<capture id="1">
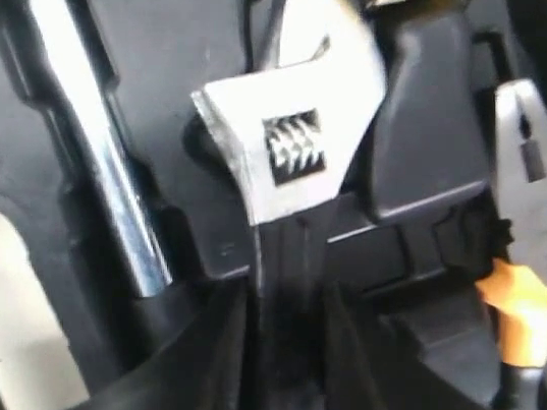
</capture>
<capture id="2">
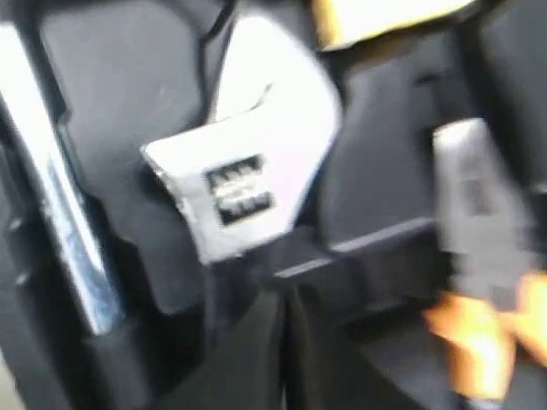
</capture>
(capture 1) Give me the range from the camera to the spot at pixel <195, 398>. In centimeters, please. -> approximately 6.8 centimeters
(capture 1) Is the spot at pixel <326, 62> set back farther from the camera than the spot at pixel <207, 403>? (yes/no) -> yes
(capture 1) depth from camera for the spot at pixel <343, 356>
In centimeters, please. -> approximately 8.4 centimeters
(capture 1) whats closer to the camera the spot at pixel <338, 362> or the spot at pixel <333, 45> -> the spot at pixel <338, 362>
